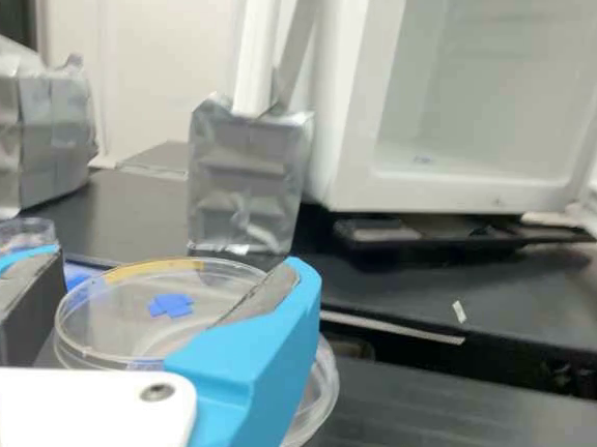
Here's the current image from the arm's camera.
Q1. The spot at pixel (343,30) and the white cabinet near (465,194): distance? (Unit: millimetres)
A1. 198

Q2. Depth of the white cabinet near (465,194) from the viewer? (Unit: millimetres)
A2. 444

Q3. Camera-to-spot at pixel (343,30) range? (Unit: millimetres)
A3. 357

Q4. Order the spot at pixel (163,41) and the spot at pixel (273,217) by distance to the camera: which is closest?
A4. spot at pixel (273,217)

